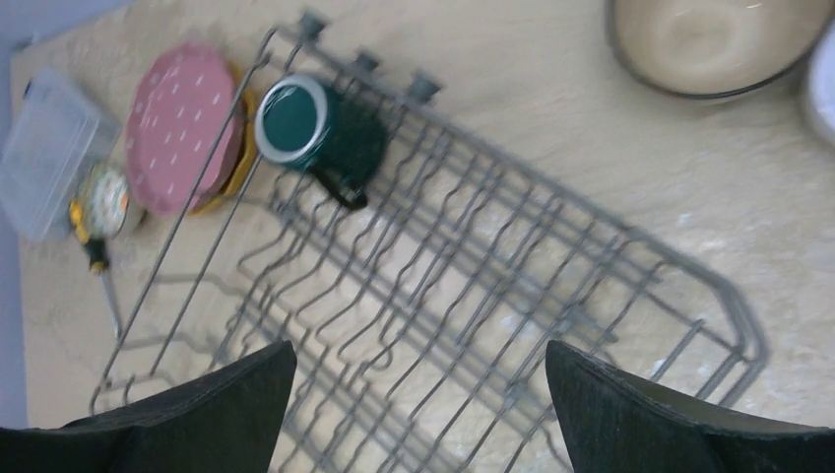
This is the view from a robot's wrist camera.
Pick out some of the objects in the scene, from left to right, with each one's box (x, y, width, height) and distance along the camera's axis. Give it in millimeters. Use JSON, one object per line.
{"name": "clear plastic container", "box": [0, 68, 121, 173], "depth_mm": 566}
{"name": "screwdriver", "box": [69, 200, 53, 139], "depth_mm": 564}
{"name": "metal dish rack", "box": [90, 13, 678, 460], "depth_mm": 406}
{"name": "pink round plate", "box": [125, 42, 118, 175], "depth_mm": 491}
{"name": "yellow round plate", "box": [189, 62, 68, 154], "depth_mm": 468}
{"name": "dark green mug", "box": [255, 73, 133, 138], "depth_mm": 341}
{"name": "beige bowl", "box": [607, 0, 228, 101], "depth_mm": 316}

